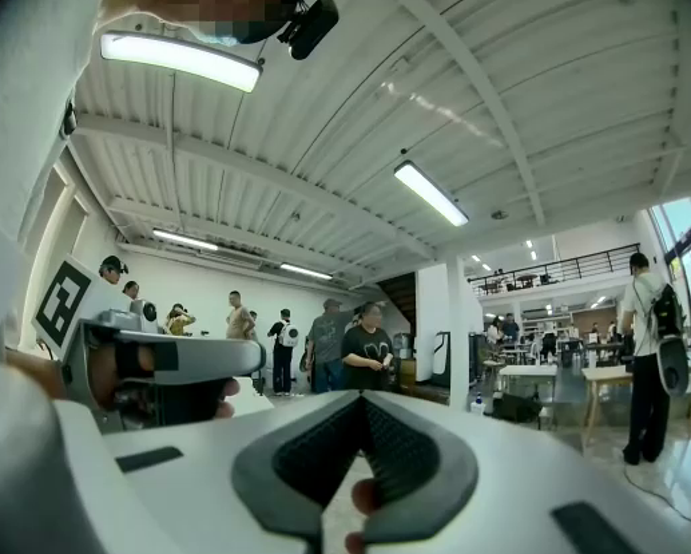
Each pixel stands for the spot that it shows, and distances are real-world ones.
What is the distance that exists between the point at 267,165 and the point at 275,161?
0.106m

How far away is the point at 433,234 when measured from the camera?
9.770 feet

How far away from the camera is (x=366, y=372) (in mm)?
1657

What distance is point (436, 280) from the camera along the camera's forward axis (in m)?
3.749

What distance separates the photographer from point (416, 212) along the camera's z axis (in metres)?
2.491

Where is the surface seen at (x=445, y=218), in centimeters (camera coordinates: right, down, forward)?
(136.3, -82.0, 254.5)

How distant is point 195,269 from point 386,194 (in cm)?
407.6

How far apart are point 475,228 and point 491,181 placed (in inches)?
38.95

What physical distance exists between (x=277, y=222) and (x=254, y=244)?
647mm

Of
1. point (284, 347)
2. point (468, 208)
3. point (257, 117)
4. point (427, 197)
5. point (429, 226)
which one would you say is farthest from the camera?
point (284, 347)

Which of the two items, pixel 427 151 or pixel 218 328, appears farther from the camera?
pixel 218 328

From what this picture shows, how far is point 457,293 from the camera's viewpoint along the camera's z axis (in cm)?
287.0

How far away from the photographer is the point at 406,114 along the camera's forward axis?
51.39 inches

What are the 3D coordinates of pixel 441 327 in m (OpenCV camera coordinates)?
(1.836, 0.945, 3.516)

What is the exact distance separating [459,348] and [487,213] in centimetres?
197.3

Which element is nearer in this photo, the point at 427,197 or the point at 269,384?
the point at 427,197

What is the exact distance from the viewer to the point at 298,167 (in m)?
1.946

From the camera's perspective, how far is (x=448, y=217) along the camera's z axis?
203.4 centimetres

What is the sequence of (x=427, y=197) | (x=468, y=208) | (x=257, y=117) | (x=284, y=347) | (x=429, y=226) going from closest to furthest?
(x=257, y=117) → (x=427, y=197) → (x=468, y=208) → (x=429, y=226) → (x=284, y=347)

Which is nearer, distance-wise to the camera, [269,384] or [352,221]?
[352,221]

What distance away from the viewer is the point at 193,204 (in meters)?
2.486

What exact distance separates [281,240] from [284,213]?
841 millimetres

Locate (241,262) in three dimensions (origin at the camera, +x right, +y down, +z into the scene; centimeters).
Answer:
(-217.3, -31.3, 400.2)
